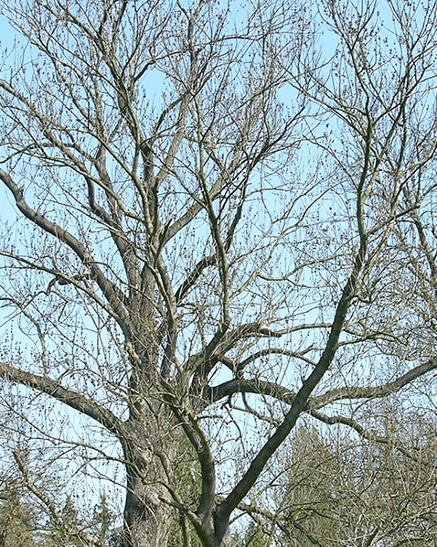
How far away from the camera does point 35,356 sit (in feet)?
38.1

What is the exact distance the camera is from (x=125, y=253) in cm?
1374

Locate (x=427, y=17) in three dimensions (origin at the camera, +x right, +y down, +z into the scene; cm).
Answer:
(234, -286, 1082)

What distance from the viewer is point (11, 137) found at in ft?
44.7

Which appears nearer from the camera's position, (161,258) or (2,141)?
(161,258)

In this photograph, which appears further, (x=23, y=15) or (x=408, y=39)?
(x=23, y=15)

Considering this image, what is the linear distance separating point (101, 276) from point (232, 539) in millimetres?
3948

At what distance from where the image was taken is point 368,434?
12.3 meters

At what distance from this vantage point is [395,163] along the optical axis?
37.0 ft

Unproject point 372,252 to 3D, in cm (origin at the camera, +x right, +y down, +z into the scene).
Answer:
(173, -23, 1076)

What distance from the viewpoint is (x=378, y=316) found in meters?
12.0

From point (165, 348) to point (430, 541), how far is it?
388cm

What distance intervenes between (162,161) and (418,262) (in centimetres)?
362

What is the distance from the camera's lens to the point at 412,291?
12456 millimetres

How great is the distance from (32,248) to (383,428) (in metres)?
5.77

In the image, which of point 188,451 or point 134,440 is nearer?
point 134,440

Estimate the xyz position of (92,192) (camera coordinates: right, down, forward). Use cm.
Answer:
(-171, -110, 1358)

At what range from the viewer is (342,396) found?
12388 millimetres

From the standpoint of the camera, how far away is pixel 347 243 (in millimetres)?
12276

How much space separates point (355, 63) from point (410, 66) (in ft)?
2.04

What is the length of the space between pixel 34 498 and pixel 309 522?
377 cm
